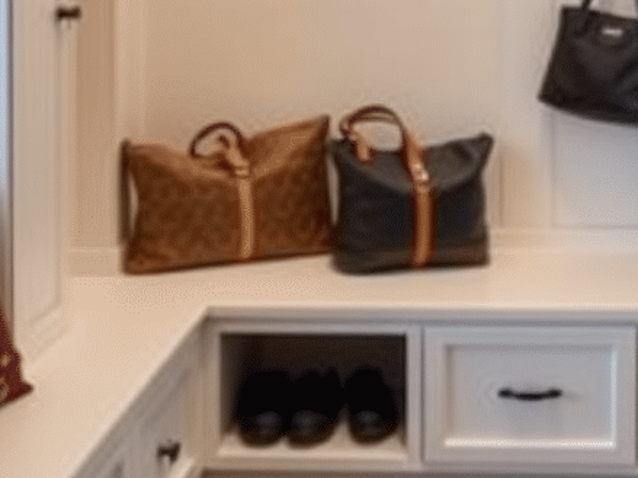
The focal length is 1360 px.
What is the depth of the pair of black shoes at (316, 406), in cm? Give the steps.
Edges: (235, 410), (396, 405)
Real span ≈ 37.7 cm
Apparent span = sqrt((396 - 235)^2 + (410 - 405)^2) = 161 px
Distance from the camera = focal length * real span / apparent span = 1360 * 37.7 / 161 = 318.5 cm
